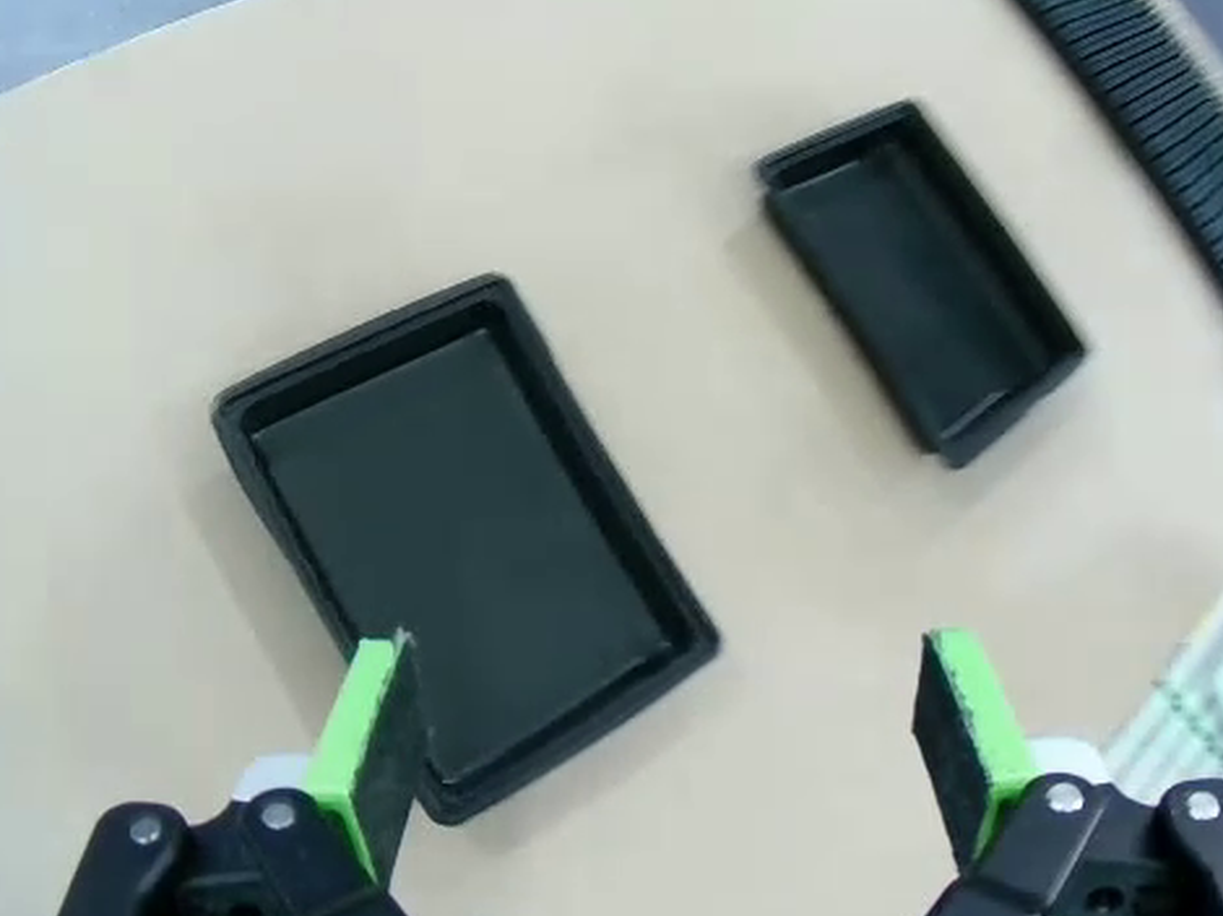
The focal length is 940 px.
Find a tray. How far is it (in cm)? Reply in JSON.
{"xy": [420, 461], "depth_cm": 38.6}
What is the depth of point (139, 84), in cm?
39.9
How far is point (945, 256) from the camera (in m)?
0.537
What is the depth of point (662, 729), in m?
0.384
